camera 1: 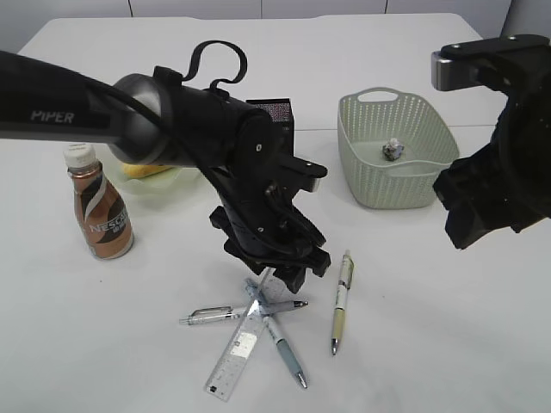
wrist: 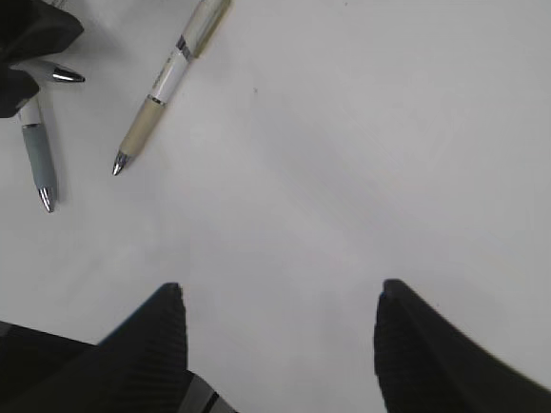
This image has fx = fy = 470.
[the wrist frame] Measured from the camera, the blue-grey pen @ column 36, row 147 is 11.6 inches away.
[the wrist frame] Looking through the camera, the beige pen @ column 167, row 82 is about 11.3 inches away.
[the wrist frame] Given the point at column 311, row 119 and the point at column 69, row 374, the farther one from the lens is the point at column 311, row 119.
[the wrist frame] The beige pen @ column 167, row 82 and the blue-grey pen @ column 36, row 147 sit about 3.6 inches from each other.
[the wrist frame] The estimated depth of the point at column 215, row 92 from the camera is 11.6 inches.
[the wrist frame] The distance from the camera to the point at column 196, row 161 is 11.9 inches.
